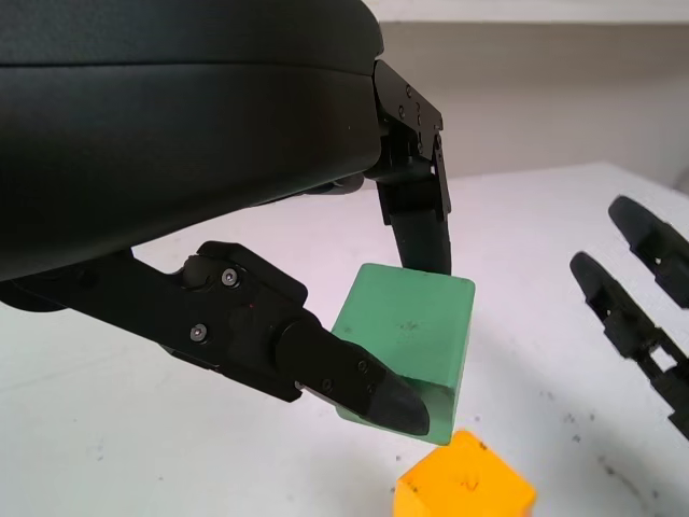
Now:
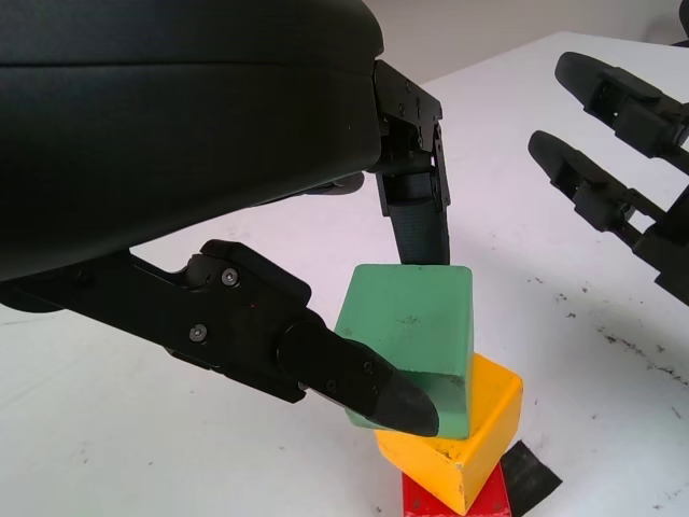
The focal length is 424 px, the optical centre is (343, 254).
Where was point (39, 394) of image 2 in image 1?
[61, 382]
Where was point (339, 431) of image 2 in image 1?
[340, 494]
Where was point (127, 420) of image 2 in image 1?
[140, 430]
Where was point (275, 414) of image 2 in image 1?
[282, 461]
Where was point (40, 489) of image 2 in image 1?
[44, 477]
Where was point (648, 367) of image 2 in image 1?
[641, 509]
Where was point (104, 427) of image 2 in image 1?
[117, 431]
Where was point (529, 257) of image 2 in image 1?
[543, 371]
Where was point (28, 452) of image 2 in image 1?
[40, 437]
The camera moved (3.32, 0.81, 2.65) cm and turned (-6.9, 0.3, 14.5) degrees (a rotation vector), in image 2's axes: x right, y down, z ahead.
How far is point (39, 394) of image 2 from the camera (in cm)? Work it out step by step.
Match in image 1: (61, 382)
Lens distortion: small
With the camera's turn undone = (61, 382) rotated by (6.9, -0.3, -14.5) degrees = (102, 392)
Parallax in x = 102 - 39 = 63 px
Pixels from centre = 102 - 343 = -241 px
Depth = (focal length × move right - pixels from centre × move ahead) / parallax = (424 × 3.32 - (-241) × 2.65) / 63 = (1407.68 - (-638.65)) / 63 = 2046.33 / 63 = 32.5 cm
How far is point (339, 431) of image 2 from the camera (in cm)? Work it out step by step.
Match in image 1: (340, 494)
Lens distortion: small
With the camera's turn undone = (340, 494) rotated by (6.9, -0.3, -14.5) degrees = (389, 425)
Parallax in x = 389 - 339 = 50 px
Pixels from centre = 389 - 343 = 46 px
Depth = (focal length × move right - pixels from centre × move ahead) / parallax = (424 × 3.32 - 46 × 2.65) / 50 = (1407.68 - 121.9) / 50 = 1285.78 / 50 = 25.7 cm
